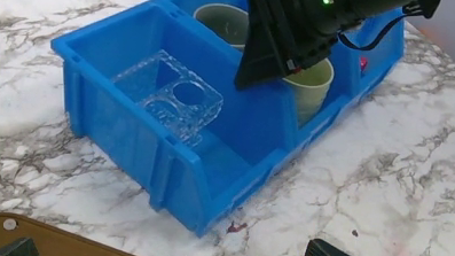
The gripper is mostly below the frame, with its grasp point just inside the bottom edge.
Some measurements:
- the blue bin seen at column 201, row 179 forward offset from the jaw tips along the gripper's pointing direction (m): 0.191
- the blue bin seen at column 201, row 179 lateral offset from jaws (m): right: 0.016
